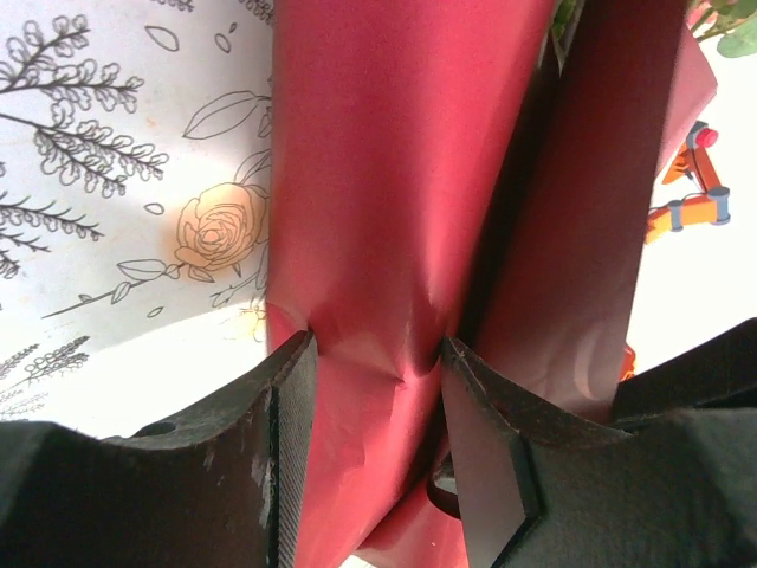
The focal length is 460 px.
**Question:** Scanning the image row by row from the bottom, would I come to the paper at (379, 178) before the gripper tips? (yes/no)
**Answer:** No.

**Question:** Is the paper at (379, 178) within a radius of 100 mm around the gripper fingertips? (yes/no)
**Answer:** Yes.

